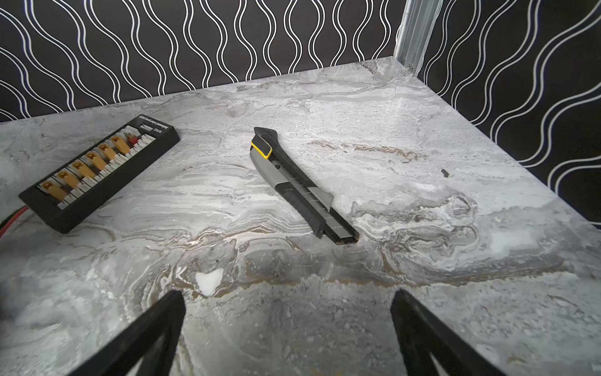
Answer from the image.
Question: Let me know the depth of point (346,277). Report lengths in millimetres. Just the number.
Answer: 153

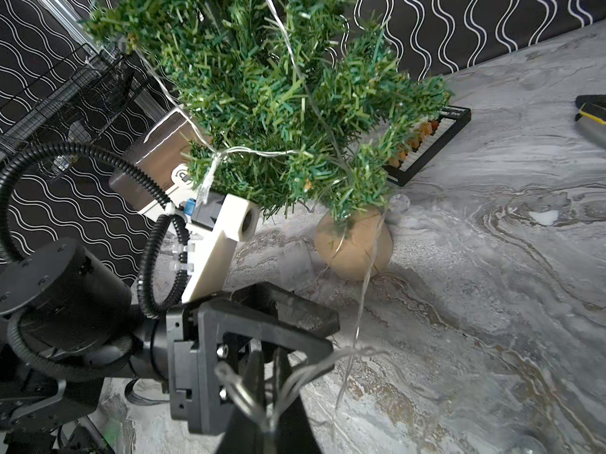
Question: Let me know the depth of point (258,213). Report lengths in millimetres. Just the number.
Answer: 202

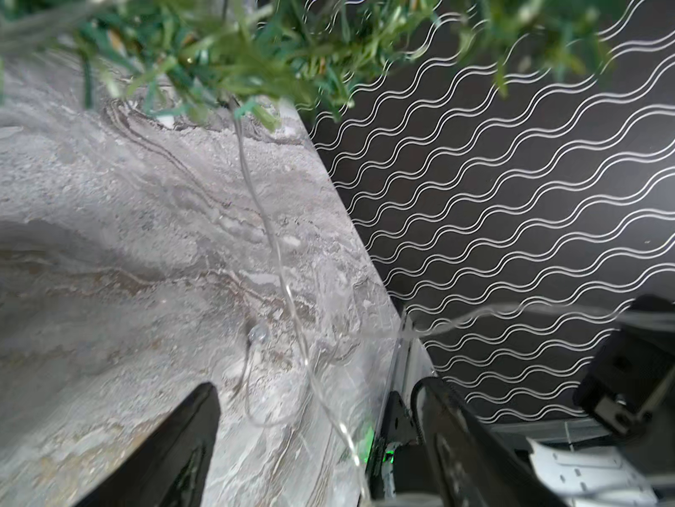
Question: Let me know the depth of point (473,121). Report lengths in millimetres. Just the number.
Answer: 459

